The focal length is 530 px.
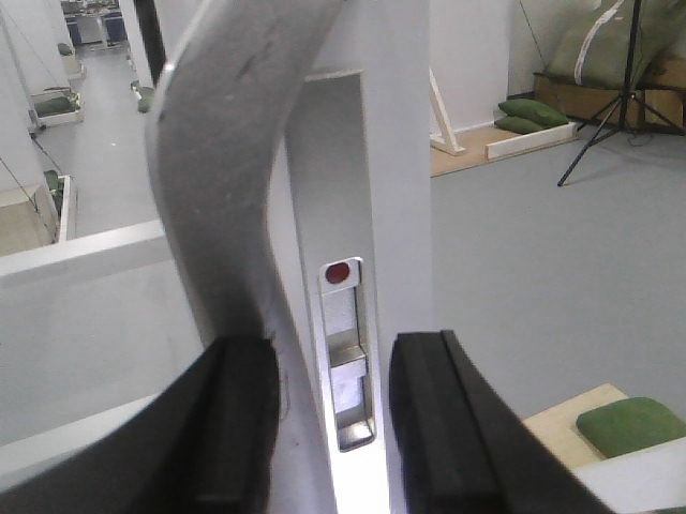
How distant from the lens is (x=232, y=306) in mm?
101

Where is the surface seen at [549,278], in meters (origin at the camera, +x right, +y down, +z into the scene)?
(0.723, 0.149, 1.781)

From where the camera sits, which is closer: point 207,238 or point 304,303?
point 207,238

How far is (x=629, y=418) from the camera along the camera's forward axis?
4.045ft

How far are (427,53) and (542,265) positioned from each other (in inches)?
71.67

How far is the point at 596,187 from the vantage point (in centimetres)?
238.7

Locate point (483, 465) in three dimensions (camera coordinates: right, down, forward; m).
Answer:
(0.020, 0.030, 0.069)

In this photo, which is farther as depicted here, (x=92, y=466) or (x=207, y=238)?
(x=207, y=238)

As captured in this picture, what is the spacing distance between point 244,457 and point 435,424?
0.03m

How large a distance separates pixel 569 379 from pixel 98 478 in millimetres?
1489

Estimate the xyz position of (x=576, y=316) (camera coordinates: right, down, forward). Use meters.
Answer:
(0.720, 0.243, 1.581)

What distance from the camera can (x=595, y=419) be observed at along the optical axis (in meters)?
1.26

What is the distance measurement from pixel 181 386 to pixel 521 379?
144.0 centimetres

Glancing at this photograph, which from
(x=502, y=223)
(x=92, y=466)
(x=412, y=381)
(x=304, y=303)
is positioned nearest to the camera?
(x=92, y=466)

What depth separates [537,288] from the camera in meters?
1.74

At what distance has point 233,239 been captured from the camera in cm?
9.7

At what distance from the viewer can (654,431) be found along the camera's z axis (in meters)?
1.14

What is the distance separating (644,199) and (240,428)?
250.6 centimetres

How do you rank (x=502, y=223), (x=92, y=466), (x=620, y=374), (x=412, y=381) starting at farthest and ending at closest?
1. (x=502, y=223)
2. (x=620, y=374)
3. (x=412, y=381)
4. (x=92, y=466)

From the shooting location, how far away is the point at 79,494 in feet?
0.20

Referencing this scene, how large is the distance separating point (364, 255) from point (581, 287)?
5.532 ft

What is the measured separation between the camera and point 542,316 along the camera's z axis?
1611 millimetres

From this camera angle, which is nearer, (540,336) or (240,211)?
(240,211)
